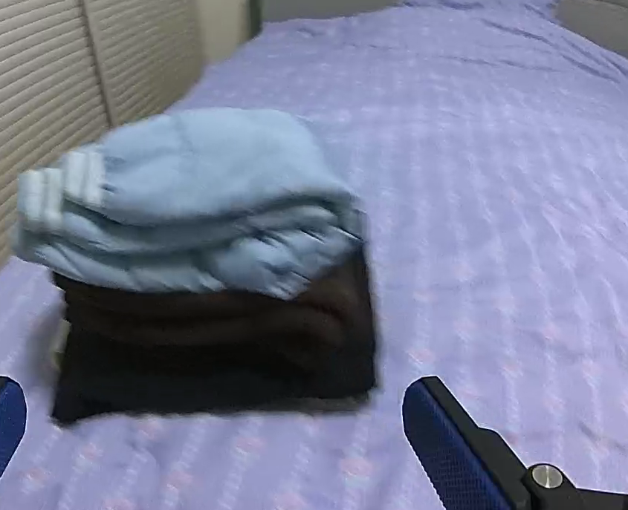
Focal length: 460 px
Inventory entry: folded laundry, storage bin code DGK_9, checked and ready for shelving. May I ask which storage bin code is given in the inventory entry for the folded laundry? The storage bin code is DGK_9.
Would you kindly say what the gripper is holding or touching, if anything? Nothing
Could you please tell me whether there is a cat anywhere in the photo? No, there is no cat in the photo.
What's the z-distance of the bed at (553,206) from the camera? Measure in centimeters. 64.8 centimetres.
So how far away from us is the spot at pixel (162,203) in this picture? Measure in centimeters. 31.8 centimetres.
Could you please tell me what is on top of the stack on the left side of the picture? It is a folded light blue piece of fabric with white stripes at one end.
